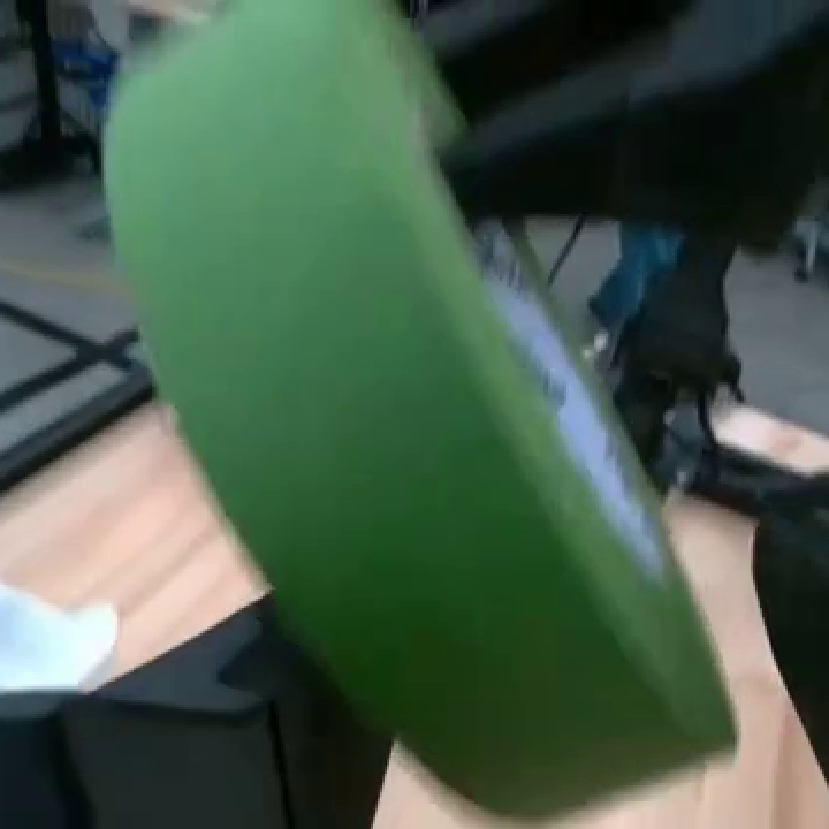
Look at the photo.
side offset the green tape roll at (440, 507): 17mm to the left.
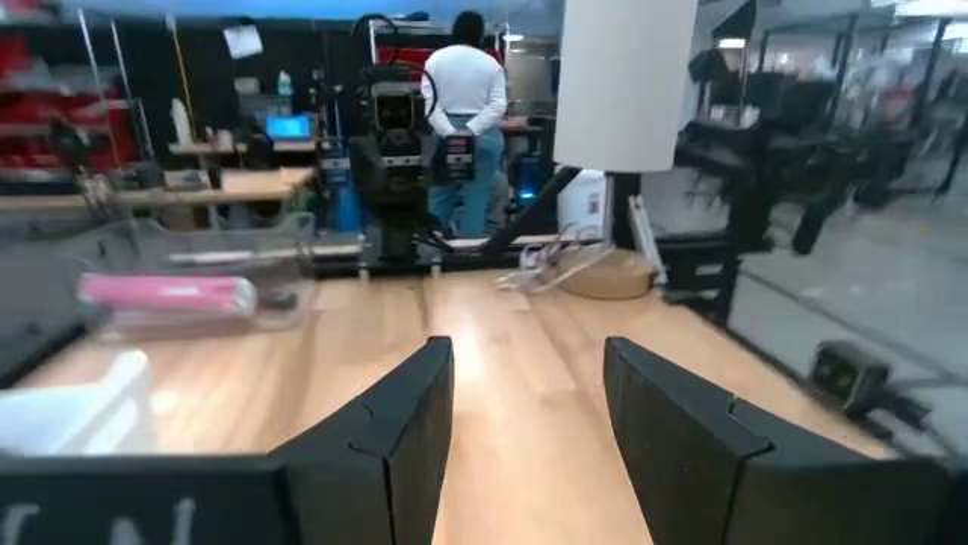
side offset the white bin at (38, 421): 334mm to the left.
